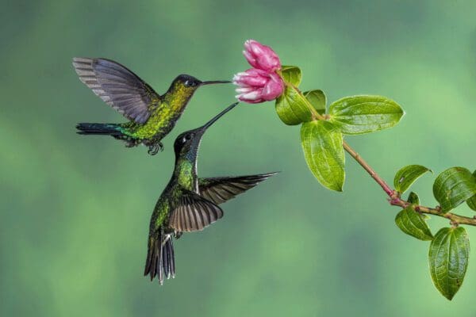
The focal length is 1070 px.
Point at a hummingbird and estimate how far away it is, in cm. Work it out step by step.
Location: (188, 202)
Edge pixels: (150, 276), (236, 104)
Span in pixels = sqrt((236 - 150)^2 + (276 - 104)^2) = 192 px
Physical span ≈ 11.4 cm
Depth = focal length * physical span / span in pixels = 1070 * 11.4 / 192 = 63.5 cm
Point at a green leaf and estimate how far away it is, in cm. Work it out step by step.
Location: (365, 113)
Edge pixels: (330, 114), (404, 112)
Span in pixels = sqrt((404 - 330)^2 + (114 - 112)^2) = 74 px
Physical span ≈ 4.6 cm
Depth = focal length * physical span / span in pixels = 1070 * 4.6 / 74 = 66.5 cm
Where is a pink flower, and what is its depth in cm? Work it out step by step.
Location: (258, 85)
Edge pixels: (233, 82), (283, 86)
Span in pixels = sqrt((283 - 233)^2 + (86 - 82)^2) = 50 px
Physical span ≈ 2.9 cm
Depth = focal length * physical span / span in pixels = 1070 * 2.9 / 50 = 62.1 cm
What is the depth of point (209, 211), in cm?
58.9
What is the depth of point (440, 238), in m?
0.694
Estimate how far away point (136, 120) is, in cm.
64.3
